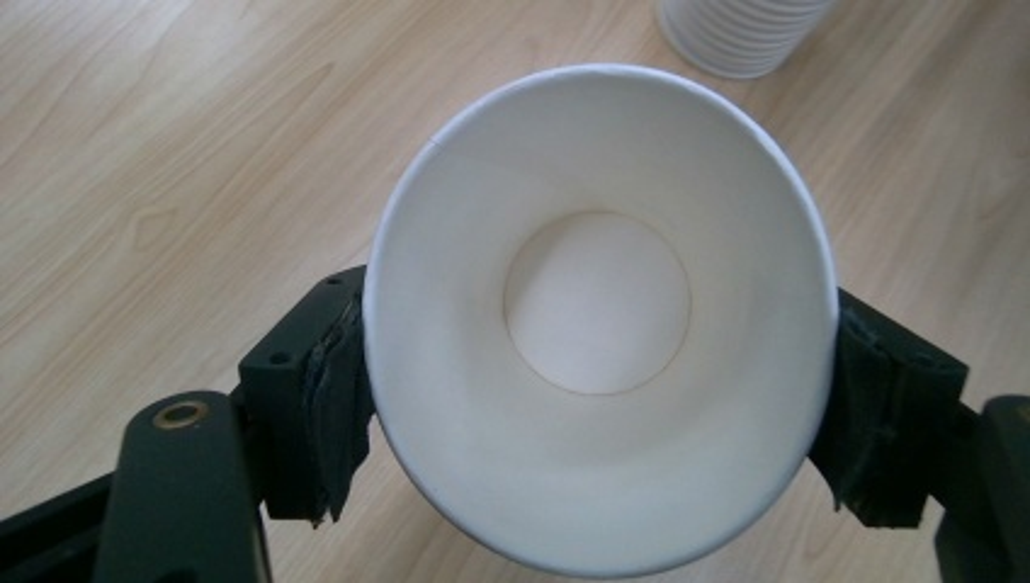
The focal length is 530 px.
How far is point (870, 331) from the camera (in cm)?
7.7
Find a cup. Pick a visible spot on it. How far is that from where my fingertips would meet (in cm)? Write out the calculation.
Where the fingertips would meet: at (562, 321), depth: about 11.2 cm
Cup: at (601, 307), depth: about 13.0 cm
Forward = object depth - fingertip depth = 13.0 - 11.2 = 1.8 cm
Right of the fingertips: about 1.1 cm
Down from the fingertips: about -0.2 cm
Total distance = sqrt(forward^2 + right^2 + down^2) = sqrt(1.8^2 + 1.1^2 + (-0.2)^2) = 2.1 cm
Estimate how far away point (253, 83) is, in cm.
23.1
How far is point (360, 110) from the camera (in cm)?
23.3
